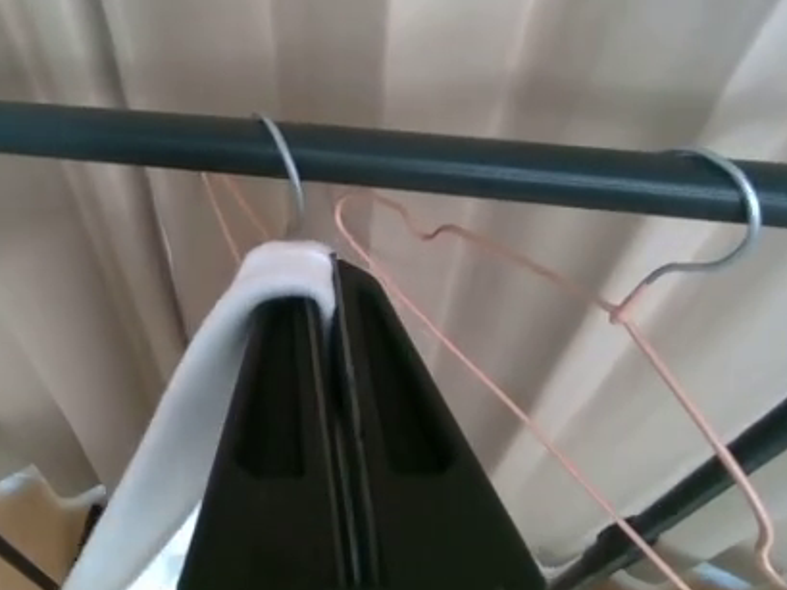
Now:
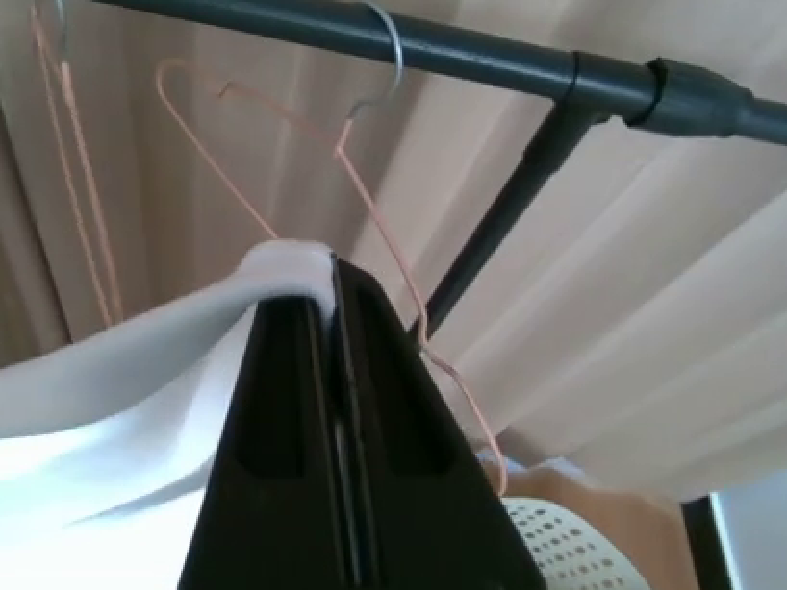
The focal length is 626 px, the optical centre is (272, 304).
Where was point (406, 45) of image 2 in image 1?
[763, 200]
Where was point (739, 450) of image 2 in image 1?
out of view
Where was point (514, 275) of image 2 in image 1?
[751, 379]
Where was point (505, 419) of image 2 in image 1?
[728, 532]
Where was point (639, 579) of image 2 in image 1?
out of view
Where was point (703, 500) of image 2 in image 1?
out of view
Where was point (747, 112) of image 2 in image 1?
out of view
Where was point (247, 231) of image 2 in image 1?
[418, 345]
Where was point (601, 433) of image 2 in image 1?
out of view
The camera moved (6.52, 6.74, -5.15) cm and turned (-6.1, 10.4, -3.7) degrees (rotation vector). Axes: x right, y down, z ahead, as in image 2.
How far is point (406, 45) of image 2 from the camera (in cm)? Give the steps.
Match in image 1: (763, 200)
Lens distortion: too large to triangulate
Depth by eye ≈ 27.4 cm
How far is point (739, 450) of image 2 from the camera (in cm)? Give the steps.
Match in image 1: out of view, so can't triangulate
Depth by eye ≈ 116.7 cm
